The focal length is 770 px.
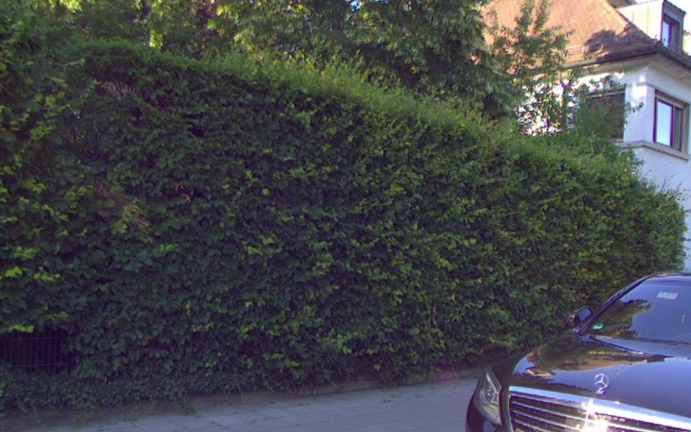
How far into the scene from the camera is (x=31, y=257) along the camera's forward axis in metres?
5.37

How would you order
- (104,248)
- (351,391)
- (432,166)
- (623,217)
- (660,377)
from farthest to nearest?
(623,217) → (432,166) → (351,391) → (104,248) → (660,377)

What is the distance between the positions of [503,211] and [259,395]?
3.97m

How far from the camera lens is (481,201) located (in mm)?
9232

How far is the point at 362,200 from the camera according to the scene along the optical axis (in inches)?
297

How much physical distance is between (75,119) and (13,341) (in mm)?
1749

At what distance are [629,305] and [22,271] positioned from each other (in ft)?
15.8

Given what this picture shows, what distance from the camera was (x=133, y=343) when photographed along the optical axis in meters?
6.10

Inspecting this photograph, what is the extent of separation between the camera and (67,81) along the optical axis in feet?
18.4

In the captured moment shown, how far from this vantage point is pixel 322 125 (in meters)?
7.19

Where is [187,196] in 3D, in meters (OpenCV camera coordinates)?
(-1.31, -0.15, 6.27)

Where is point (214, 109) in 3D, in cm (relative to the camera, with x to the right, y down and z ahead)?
(-110, -85, 643)

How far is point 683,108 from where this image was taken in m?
23.2

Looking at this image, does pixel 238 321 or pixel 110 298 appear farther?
pixel 238 321

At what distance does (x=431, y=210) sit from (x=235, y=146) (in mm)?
2705

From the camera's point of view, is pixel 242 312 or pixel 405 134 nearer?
pixel 242 312

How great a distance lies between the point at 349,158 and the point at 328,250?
881mm

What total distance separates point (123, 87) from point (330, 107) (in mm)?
2145

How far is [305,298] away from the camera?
7.24 metres

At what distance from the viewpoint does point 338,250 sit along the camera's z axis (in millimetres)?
7511

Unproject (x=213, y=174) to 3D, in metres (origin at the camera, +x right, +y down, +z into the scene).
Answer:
(-1.12, -0.33, 6.42)

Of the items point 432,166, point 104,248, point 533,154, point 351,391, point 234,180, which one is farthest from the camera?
point 533,154
